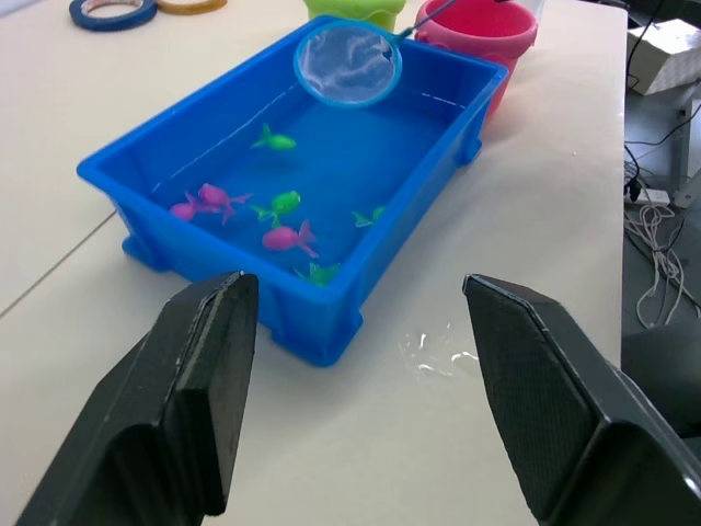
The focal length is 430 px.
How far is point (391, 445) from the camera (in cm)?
24.3
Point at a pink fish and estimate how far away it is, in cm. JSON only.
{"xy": [283, 238], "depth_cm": 30.7}
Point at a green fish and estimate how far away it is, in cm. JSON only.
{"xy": [286, 203], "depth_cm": 33.0}
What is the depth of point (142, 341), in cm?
6.5
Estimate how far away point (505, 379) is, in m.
0.079
